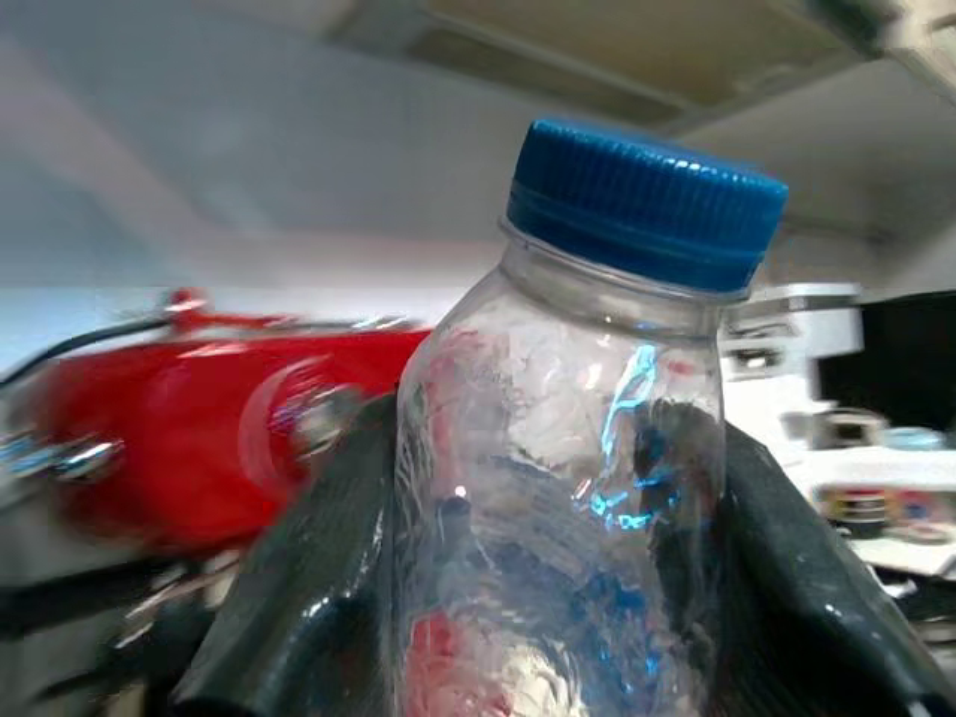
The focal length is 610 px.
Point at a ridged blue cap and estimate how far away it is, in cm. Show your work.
Location: (646, 202)
Opposite edges: (515, 171), (768, 243)
Span in the image = sqrt((768 - 515)**2 + (243 - 171)**2) = 263 px
True span ~ 2.8 cm
Depth = focal length * true span / span in the image = 610 * 2.8 / 263 = 6.5 cm
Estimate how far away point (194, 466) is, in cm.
27.3
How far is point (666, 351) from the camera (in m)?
0.070
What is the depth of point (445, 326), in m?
0.081
